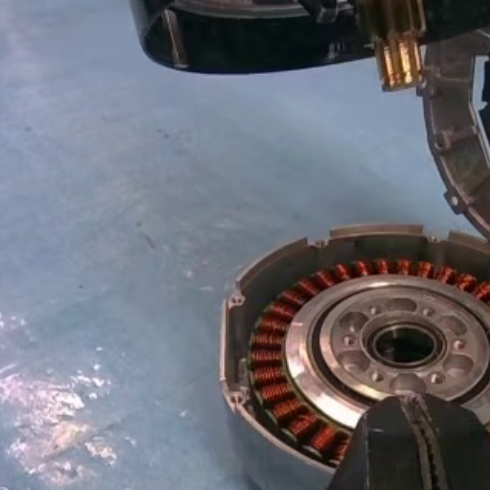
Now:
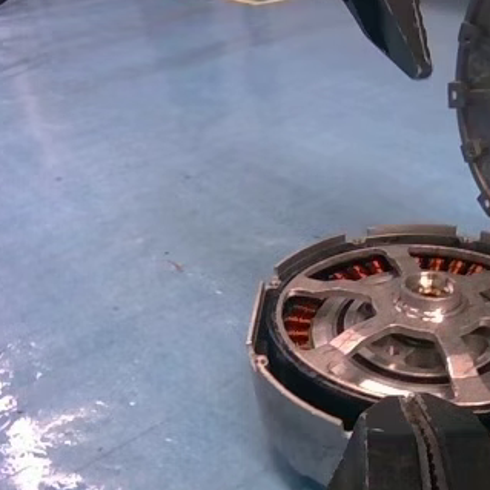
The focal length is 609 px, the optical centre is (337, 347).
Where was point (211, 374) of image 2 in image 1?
[177, 367]
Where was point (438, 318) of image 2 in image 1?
moved
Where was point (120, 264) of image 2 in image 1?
[89, 235]
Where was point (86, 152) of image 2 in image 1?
[60, 99]
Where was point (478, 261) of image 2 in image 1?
moved
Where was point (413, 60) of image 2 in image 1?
moved
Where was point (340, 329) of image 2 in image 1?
moved
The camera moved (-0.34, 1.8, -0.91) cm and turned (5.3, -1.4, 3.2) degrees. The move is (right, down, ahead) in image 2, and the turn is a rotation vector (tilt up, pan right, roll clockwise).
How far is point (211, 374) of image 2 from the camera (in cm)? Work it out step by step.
In image 1: (177, 367)
Lens distortion: small
With the camera's turn undone = (177, 367) rotated by (-5.3, 1.4, -3.2) degrees = (195, 432)
Parallax in y = 432 - 374 = 58 px
Pixels from centre = 432 - 347 = 85 px
Depth = (focal length * move down - pixels from centre * move ahead) / parallax = (609 * 1.8 - 85 * (-0.91)) / 58 = (1096.2 - (-77.35)) / 58 = 1173.55 / 58 = 20.2 cm
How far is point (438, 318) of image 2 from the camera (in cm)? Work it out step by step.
In image 1: it moved, so can't triangulate
Depth: about 15.9 cm
